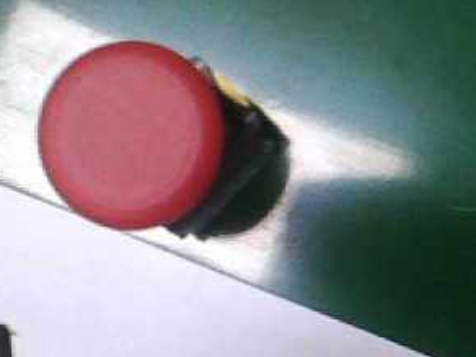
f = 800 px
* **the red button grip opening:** 3.4 centimeters.
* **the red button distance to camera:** 14.4 centimeters.
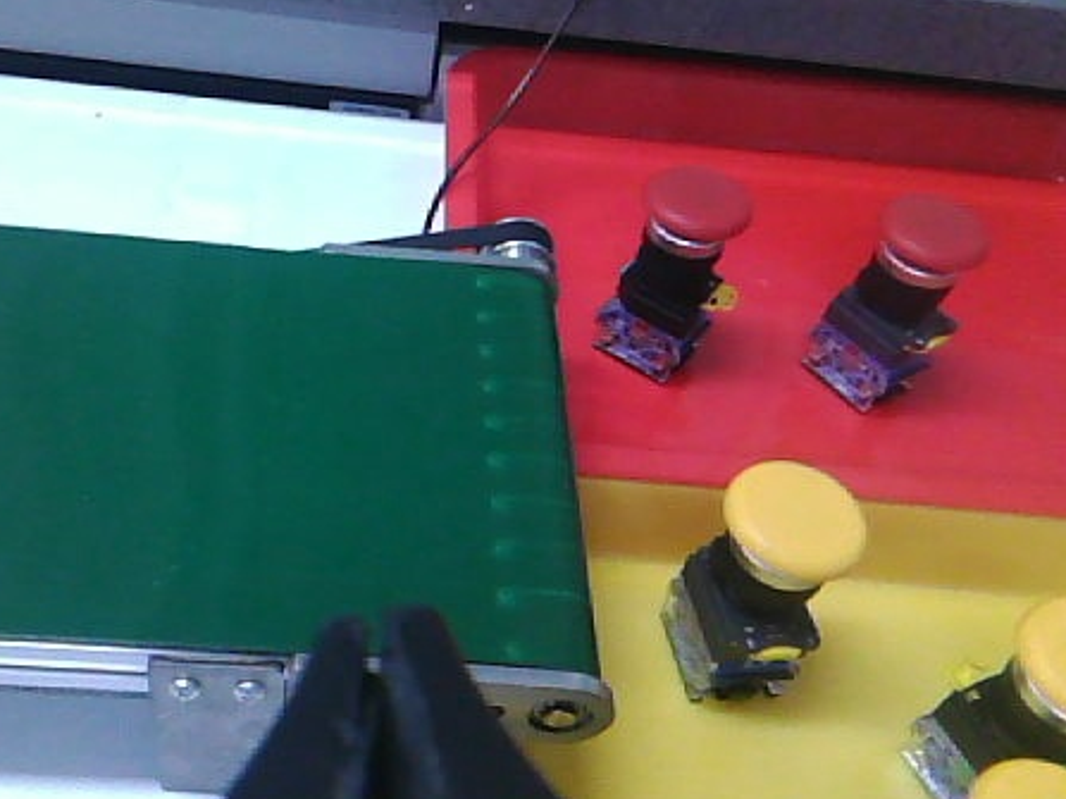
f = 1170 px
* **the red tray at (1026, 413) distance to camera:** 45.5 centimeters.
